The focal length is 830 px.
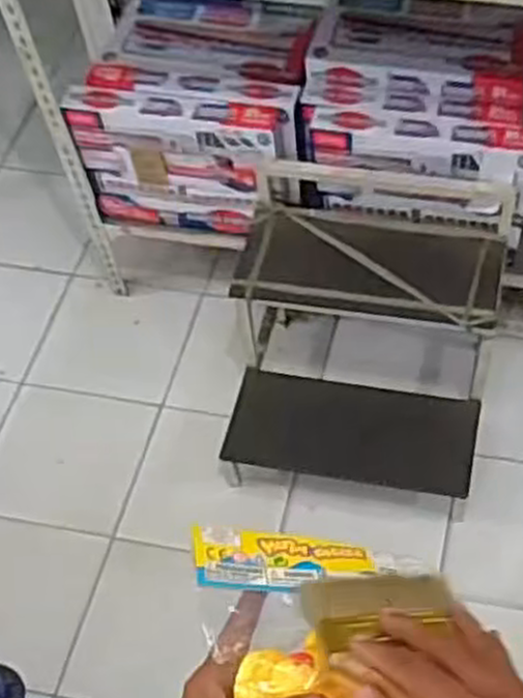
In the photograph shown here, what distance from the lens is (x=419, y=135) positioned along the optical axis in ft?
4.718

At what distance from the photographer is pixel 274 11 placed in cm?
169.3

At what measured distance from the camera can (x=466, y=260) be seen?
59.99 inches

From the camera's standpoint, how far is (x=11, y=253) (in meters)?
1.971

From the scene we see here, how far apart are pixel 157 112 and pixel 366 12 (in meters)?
0.417

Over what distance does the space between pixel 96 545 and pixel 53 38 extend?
55.35 inches

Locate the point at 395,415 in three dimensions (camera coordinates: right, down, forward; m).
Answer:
(0.241, 0.122, 1.480)

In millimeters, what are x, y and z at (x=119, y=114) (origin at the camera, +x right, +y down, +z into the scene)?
(-232, -382, 1532)

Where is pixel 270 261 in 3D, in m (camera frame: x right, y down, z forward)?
(0.020, -0.140, 1.459)

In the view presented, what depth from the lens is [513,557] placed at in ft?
4.588

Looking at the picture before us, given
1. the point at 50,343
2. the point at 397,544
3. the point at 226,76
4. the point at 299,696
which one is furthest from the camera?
the point at 50,343

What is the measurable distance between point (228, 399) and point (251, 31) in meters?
0.678

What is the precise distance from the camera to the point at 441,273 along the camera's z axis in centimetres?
156.7

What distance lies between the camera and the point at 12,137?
2228mm

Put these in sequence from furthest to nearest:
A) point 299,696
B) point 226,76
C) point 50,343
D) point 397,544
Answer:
point 50,343 → point 226,76 → point 397,544 → point 299,696

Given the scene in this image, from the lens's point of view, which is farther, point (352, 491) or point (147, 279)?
point (147, 279)

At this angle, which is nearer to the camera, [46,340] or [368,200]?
[368,200]

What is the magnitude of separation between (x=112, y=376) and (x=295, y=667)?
4.631 ft

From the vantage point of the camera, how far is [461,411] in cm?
146.0

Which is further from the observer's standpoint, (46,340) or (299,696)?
(46,340)

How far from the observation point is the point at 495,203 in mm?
1432

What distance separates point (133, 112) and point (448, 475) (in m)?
0.816

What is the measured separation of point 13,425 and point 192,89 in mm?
714
